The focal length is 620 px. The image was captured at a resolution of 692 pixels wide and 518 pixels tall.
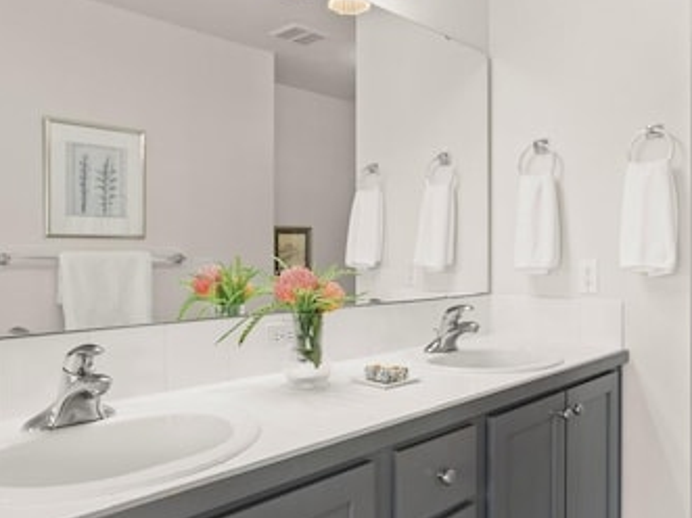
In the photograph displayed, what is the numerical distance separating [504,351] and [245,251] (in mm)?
907

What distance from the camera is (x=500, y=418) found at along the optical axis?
1.47 metres

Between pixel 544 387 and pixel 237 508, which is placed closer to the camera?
pixel 237 508

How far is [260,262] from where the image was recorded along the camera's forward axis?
1.76 metres

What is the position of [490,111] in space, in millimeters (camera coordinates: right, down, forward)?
(564, -572, 2351)

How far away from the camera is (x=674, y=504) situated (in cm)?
183

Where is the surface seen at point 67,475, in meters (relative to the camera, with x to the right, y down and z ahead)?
(-0.49, 0.39, 1.23)

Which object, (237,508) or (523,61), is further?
(523,61)

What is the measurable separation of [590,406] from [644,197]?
2.21ft

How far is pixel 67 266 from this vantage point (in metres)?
1.44

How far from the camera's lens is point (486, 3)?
2361mm

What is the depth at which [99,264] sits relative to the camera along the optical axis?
4.88ft

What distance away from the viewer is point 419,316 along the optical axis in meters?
2.16

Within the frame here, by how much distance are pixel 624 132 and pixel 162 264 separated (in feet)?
4.81

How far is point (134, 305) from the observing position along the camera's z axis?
1.52 meters

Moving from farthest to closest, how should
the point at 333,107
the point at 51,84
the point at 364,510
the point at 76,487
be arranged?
the point at 333,107 → the point at 51,84 → the point at 364,510 → the point at 76,487

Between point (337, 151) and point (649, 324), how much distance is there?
3.74 ft

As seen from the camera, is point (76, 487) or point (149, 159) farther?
point (149, 159)

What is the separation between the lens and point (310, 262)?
1874 millimetres

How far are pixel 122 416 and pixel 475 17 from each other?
1.84m

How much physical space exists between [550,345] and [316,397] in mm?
1001

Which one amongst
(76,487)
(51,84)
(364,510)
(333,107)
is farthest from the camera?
(333,107)

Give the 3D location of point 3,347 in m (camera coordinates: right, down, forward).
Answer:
(-0.65, 0.17, 1.35)
